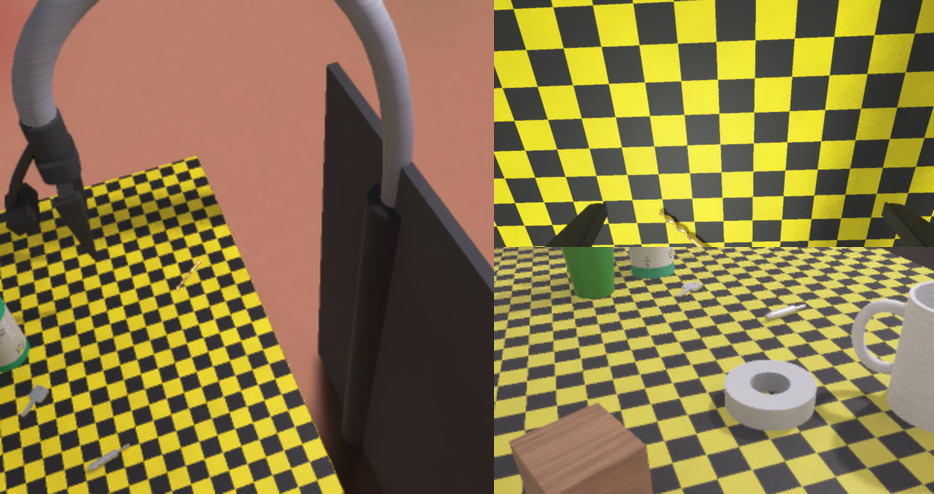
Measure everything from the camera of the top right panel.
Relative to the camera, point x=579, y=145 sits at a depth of 8 inches.
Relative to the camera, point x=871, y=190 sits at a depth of 9 inches.
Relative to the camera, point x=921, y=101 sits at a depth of 7 inches.
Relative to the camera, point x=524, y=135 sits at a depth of 8 inches.
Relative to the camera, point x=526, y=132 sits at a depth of 8 inches.
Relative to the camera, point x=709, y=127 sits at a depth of 8 inches.
